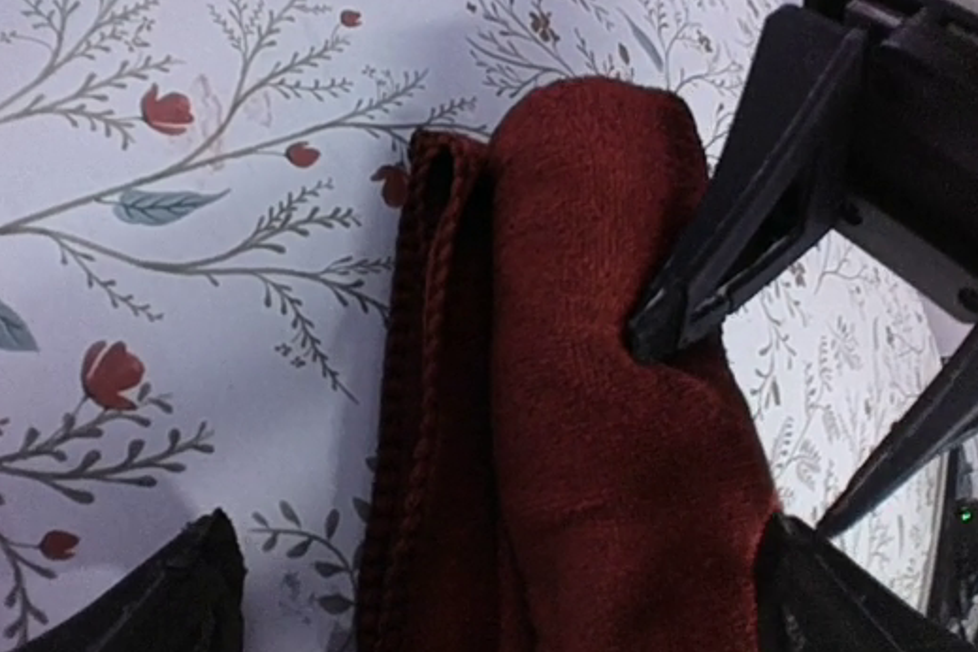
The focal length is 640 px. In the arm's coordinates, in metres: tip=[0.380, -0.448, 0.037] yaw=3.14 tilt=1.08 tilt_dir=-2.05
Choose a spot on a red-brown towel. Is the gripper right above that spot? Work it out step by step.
Red-brown towel: at (573, 504)
Going straight down, the gripper lands at: (405, 549)
Gap right in the picture ≈ 0.016 m
Gap up in the picture ≈ 0.009 m
Picture right, in the arm's axes = (cos(yaw), sin(yaw)) = (cos(3.14), sin(3.14)) = (-1.000, 0.002)
Picture up, in the arm's axes = (-sin(yaw), cos(yaw)) = (-0.002, -1.000)
Move = gap right · picture right + gap up · picture up = 0.016 · (-1.000, 0.002) + 0.009 · (-0.002, -1.000) = (-0.016, -0.009) m
New position = tip + move = (0.380, -0.448) + (-0.016, -0.009) = (0.364, -0.457) m
Length of the move = √((-0.016)² + (-0.009)²) = 0.018 m
Lined up (within 0.02 m)? 0.018 < 0.02, so yes
